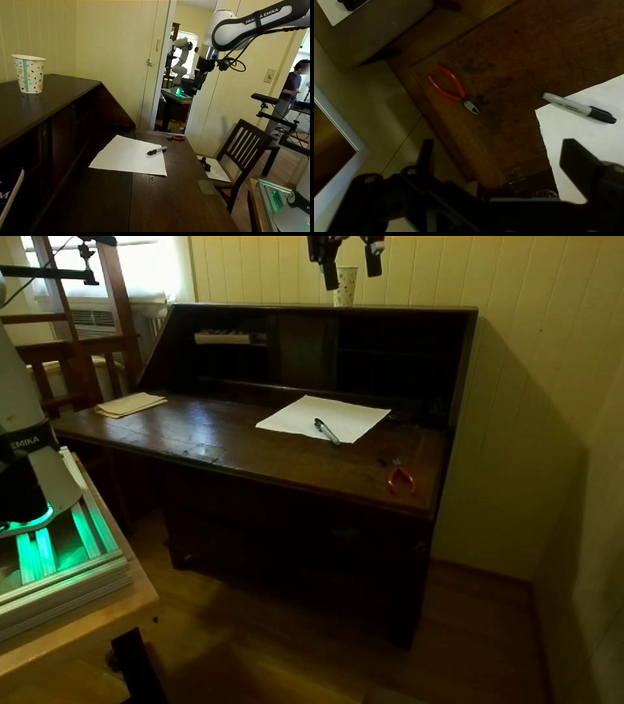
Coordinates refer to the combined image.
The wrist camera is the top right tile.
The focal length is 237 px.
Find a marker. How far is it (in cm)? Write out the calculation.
Location: (579, 107)
Edges: (543, 94), (616, 120)
Apparent size = sqrt((616 - 543)^2 + (120 - 94)^2) = 77 px
Actual size ≈ 13.7 cm
Distance = focal length * actual size / apparent size = 237 * 13.7 / 77 = 42.2 cm
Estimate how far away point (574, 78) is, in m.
0.43
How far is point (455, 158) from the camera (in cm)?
146.7
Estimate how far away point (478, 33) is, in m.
0.43
